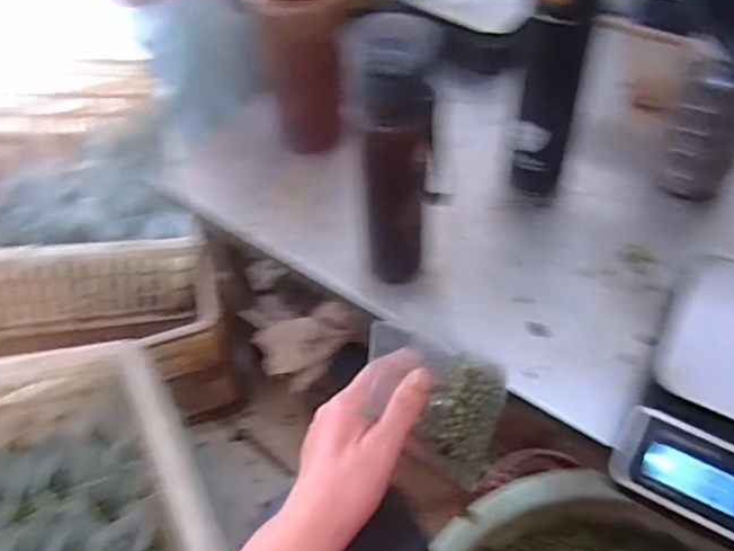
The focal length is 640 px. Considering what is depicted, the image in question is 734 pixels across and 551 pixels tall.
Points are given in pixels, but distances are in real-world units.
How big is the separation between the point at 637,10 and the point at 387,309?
20.70 inches

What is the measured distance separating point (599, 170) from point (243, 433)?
2.098ft

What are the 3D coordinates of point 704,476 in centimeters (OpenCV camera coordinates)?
(23.8, 14.2, 44.9)

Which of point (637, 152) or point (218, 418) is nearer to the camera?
point (637, 152)

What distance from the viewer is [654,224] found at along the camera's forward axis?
0.65 metres

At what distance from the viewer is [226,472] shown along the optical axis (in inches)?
36.04

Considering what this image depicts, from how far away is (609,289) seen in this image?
1.884 ft

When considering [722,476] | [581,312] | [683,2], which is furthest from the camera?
[683,2]

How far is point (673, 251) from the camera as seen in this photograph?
639 mm

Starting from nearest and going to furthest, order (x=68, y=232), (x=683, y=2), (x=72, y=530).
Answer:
(x=72, y=530), (x=683, y=2), (x=68, y=232)

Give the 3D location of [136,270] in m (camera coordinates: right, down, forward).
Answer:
(-0.313, -0.006, 0.878)

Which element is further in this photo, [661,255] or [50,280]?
[50,280]

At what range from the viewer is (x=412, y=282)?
60.8 cm

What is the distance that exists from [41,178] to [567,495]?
0.85 metres

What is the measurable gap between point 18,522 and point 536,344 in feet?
1.64

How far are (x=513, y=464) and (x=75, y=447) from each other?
1.466 feet

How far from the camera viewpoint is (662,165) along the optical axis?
0.64m

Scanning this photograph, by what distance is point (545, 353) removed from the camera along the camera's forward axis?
54.1 centimetres

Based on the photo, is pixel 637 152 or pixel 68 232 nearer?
pixel 637 152

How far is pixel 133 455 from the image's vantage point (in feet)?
2.23

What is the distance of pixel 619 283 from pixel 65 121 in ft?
3.17

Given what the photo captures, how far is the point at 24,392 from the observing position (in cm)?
69.5

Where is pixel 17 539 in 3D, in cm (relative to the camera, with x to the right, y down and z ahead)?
(-31.7, 23.9, 58.8)
